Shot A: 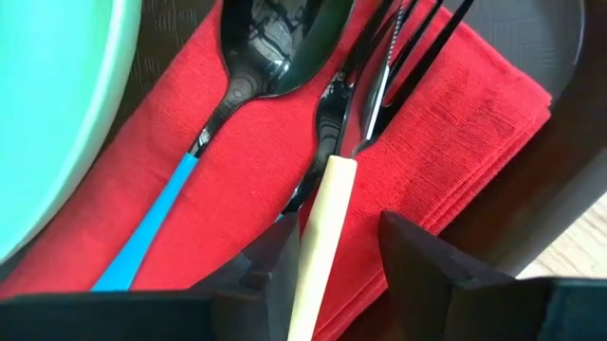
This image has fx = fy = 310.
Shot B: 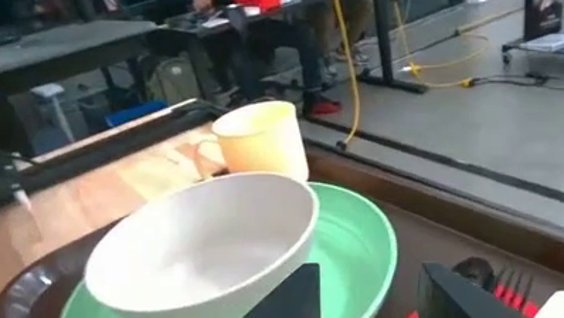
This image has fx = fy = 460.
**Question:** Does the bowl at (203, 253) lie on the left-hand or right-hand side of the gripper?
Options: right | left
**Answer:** left

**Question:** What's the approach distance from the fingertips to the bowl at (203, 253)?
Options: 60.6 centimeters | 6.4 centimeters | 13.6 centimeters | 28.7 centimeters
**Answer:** 28.7 centimeters

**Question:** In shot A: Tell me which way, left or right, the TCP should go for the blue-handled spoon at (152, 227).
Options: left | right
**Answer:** left

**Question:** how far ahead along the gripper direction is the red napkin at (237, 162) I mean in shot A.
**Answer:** 1.2 centimeters

